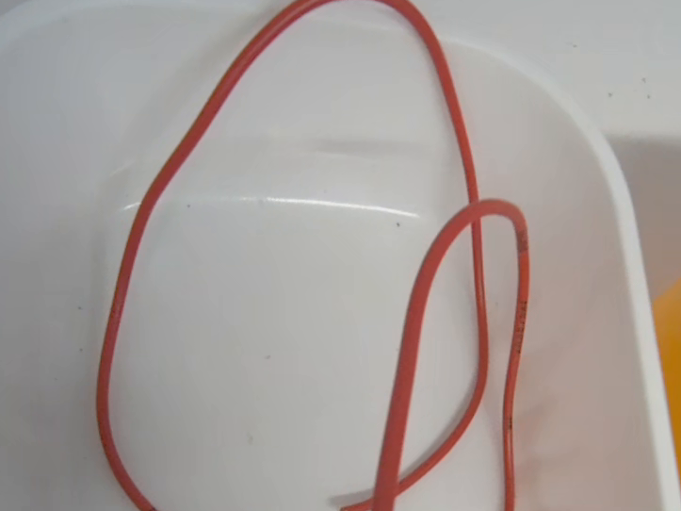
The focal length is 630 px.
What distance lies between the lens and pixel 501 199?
0.225 meters

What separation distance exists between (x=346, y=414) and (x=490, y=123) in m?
0.099

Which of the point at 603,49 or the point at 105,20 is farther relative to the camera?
the point at 603,49

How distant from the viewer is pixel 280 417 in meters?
0.194

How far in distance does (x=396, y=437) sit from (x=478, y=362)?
0.046 m

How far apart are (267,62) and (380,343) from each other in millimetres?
88

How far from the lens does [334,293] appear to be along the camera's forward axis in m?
0.217

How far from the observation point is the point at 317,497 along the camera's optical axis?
186 mm

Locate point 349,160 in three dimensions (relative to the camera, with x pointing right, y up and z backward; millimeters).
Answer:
(4, 27, -228)

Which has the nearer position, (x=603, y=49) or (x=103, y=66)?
(x=103, y=66)

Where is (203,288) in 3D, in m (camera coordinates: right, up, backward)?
(-0.043, -0.012, -0.205)

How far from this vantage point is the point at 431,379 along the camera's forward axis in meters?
0.220

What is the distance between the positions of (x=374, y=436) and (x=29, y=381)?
105 millimetres

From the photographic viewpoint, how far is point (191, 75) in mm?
199

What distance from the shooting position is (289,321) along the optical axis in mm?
208

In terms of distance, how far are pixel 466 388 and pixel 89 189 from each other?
0.138 m

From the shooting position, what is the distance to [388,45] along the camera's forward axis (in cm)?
21.1

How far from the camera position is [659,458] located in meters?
0.158

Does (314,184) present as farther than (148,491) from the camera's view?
Yes

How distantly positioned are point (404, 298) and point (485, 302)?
3.2 cm

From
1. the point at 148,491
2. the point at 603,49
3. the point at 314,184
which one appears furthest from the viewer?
the point at 603,49

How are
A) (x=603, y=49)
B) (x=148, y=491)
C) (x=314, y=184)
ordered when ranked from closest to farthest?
(x=148, y=491) → (x=314, y=184) → (x=603, y=49)

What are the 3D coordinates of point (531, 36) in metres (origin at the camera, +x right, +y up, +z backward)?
(0.083, 0.083, -0.297)
